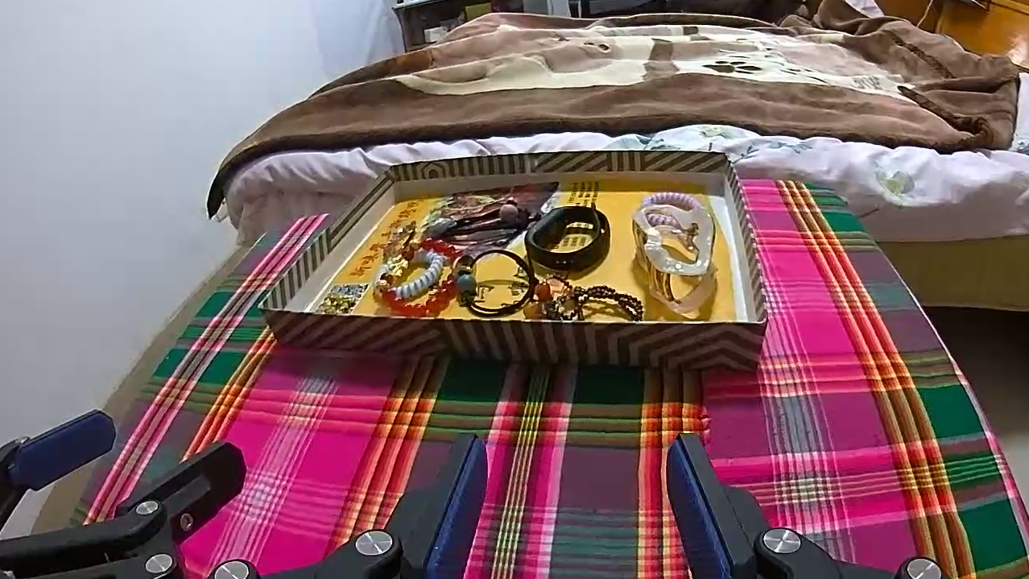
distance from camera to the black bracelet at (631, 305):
11.8 in
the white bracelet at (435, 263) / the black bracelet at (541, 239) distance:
3.1 in
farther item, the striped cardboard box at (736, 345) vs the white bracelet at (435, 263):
The white bracelet
